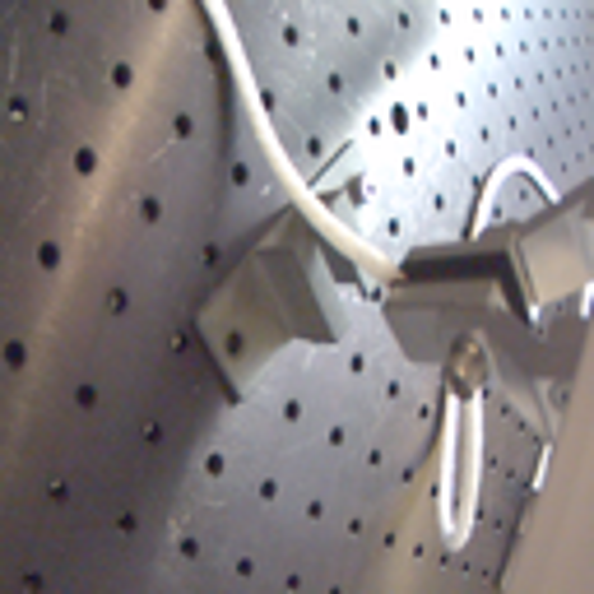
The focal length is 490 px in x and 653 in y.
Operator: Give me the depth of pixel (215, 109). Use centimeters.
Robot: About 16.3 cm.
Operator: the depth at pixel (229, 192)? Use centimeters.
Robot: Pixel (229, 192) sits about 16.8 cm away.
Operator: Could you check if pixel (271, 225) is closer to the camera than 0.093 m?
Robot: nope
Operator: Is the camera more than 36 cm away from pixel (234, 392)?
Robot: nope
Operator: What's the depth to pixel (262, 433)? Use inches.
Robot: About 7.0 in.
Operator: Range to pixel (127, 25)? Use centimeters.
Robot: It's roughly 14.3 cm from the lens.
